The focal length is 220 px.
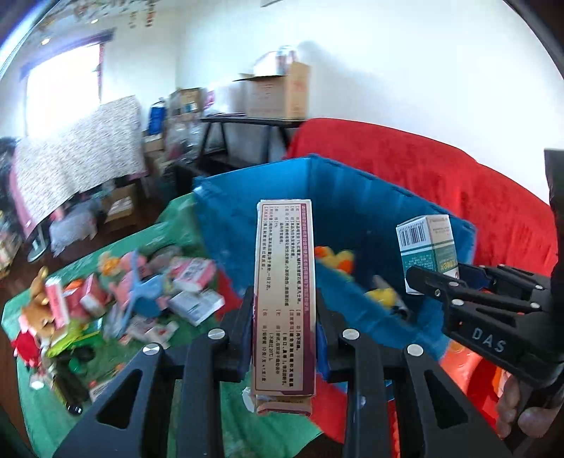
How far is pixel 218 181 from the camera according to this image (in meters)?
0.479

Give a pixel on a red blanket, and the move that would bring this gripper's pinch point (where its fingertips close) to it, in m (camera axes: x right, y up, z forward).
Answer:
(441, 176), offset (0.476, 0.213, 0.362)

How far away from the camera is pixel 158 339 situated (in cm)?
43.1

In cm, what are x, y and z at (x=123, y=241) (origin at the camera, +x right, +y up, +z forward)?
(-59.5, -1.7, 66.7)

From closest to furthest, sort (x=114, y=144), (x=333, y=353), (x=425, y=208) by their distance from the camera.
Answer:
(x=333, y=353)
(x=425, y=208)
(x=114, y=144)

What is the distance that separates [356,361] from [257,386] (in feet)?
0.160

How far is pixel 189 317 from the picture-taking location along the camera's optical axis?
494 mm

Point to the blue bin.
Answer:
(353, 197)

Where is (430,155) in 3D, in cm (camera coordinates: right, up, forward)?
(46.8, 25.5, 52.3)

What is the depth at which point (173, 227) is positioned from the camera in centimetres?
73.5

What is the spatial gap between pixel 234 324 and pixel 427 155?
718 millimetres

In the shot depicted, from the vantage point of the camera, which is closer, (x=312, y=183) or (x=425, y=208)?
(x=425, y=208)

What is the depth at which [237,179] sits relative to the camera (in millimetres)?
503

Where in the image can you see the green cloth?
(247, 423)

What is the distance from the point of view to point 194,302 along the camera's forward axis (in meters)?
0.532

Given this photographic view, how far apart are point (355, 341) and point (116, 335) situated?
627 millimetres

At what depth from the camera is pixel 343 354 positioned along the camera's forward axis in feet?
0.233

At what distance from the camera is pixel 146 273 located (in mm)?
572

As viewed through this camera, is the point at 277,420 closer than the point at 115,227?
Yes

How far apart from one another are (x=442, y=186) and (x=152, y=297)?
2.800 feet
